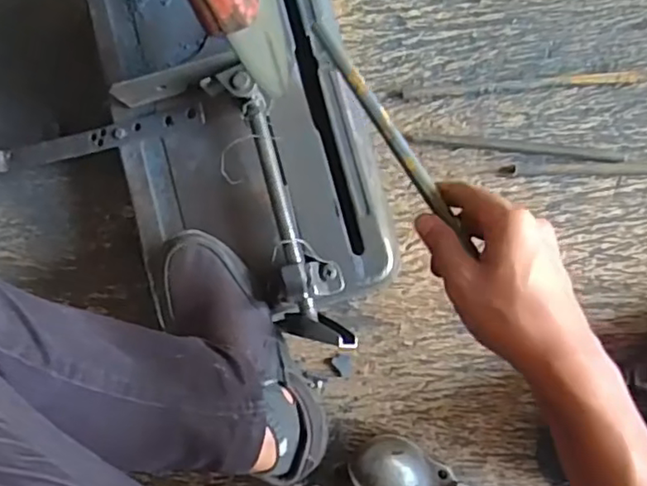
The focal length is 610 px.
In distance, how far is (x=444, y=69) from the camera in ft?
2.236

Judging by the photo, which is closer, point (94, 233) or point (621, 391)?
point (621, 391)

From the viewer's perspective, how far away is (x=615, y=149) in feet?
2.112

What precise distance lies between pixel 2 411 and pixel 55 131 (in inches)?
19.98

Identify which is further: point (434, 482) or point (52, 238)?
point (52, 238)

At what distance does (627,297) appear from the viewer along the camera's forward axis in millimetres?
627

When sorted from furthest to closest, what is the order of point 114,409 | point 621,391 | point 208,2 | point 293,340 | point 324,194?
point 293,340 > point 324,194 > point 114,409 > point 621,391 > point 208,2

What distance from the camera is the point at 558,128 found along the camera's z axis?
655mm

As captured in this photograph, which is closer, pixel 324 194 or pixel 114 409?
pixel 114 409

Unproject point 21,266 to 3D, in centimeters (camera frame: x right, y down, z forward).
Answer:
(-36.3, 2.8, 74.2)

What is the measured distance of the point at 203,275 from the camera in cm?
57.7

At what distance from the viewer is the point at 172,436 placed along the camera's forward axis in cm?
44.2

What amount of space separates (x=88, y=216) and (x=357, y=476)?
1.389 ft

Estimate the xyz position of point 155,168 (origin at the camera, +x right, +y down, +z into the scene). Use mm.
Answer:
(-180, -79, 658)

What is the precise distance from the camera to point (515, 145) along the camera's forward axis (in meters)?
0.661

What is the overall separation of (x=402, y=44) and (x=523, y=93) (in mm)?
145

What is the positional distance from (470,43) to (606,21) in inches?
5.69

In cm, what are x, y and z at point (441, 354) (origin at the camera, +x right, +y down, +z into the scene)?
(12.8, 12.1, 66.1)

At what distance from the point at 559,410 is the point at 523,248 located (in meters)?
0.087

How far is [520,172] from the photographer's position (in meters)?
0.658

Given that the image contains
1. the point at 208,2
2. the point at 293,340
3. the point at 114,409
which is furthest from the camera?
the point at 293,340

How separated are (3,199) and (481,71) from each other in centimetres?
58.2

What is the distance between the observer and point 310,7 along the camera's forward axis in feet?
2.106
